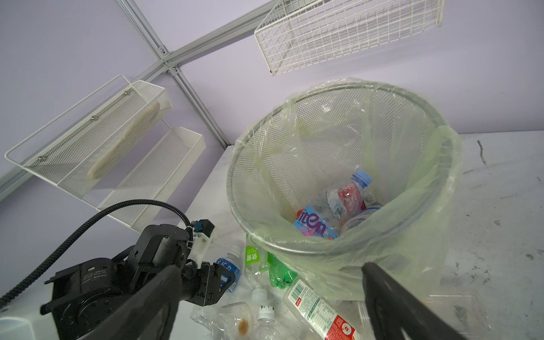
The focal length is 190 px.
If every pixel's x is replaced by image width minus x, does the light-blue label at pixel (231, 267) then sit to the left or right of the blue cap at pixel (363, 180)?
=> right
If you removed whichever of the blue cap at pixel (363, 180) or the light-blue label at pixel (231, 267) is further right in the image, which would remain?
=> the light-blue label
